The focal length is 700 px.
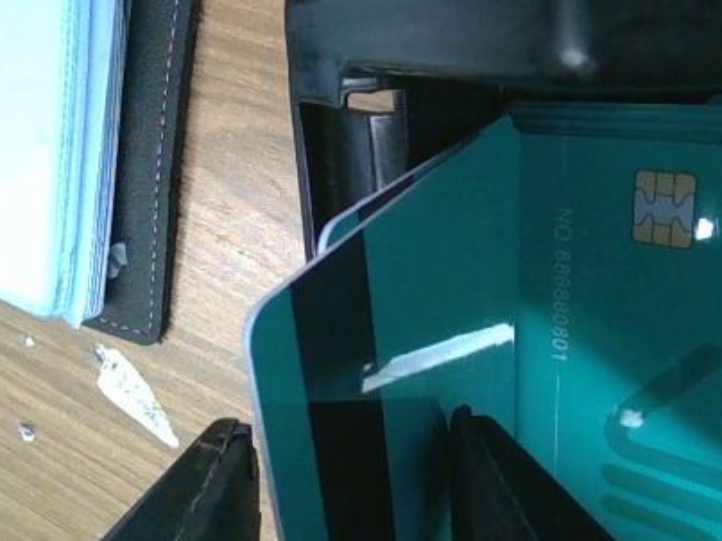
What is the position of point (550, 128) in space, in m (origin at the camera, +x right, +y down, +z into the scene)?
(0.028, -0.021, 0.102)

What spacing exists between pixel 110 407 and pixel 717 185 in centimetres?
14.4

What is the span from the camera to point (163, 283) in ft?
0.505

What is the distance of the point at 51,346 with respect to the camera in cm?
17.5

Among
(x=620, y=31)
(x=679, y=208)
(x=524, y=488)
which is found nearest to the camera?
(x=620, y=31)

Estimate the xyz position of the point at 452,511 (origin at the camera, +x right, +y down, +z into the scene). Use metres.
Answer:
(0.013, 0.033, 0.100)

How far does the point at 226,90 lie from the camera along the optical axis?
5.41 inches

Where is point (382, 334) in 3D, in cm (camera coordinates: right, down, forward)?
(0.2, 0.7, 8.2)

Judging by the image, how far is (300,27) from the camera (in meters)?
0.081

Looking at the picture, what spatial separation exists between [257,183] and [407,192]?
6.6 cm

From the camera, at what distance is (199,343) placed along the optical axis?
6.28 inches

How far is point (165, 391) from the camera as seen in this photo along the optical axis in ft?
0.549

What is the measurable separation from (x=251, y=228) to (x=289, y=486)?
0.080 meters

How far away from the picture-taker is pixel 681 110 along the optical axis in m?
0.094

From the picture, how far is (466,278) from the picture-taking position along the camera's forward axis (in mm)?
97

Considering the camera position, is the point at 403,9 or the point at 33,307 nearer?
the point at 403,9

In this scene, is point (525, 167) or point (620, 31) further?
point (525, 167)

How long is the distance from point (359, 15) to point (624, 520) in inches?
3.53

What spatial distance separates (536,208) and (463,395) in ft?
0.099

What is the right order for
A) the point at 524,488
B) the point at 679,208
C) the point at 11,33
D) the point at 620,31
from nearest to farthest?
the point at 620,31, the point at 524,488, the point at 679,208, the point at 11,33

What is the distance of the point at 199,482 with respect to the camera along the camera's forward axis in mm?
74

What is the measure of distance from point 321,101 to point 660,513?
0.268 ft

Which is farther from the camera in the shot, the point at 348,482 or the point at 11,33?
the point at 11,33
